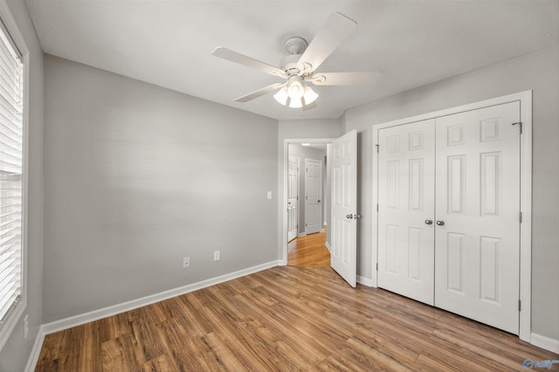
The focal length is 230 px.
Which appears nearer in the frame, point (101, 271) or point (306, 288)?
point (101, 271)

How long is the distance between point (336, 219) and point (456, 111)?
194cm

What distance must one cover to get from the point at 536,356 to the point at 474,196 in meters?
1.29

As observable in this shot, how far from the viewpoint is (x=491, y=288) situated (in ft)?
6.97

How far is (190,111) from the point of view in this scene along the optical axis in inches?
113

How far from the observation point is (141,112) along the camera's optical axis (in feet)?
8.18

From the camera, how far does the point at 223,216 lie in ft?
10.4

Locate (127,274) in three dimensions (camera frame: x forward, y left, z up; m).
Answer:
(2.40, 1.59, -0.92)

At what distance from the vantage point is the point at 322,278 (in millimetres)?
3266

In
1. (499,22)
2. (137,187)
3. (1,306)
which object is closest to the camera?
(1,306)

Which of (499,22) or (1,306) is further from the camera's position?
(499,22)

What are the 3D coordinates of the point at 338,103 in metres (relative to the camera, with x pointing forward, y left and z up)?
(3.08, -0.79, 1.11)

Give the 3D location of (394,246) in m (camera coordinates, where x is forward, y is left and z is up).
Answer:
(2.79, -1.39, -0.74)

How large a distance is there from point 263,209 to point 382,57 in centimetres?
249

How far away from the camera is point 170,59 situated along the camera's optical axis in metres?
2.08

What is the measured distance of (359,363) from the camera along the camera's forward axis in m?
1.67

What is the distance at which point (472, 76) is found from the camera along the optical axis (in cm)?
223

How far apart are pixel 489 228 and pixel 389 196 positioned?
37.4 inches

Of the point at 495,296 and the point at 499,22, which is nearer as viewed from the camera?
the point at 499,22

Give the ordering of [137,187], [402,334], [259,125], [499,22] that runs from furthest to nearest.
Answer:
[259,125] > [137,187] > [402,334] > [499,22]

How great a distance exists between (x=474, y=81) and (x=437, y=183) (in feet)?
3.39

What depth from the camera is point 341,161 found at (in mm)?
3307

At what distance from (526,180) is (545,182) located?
109 millimetres
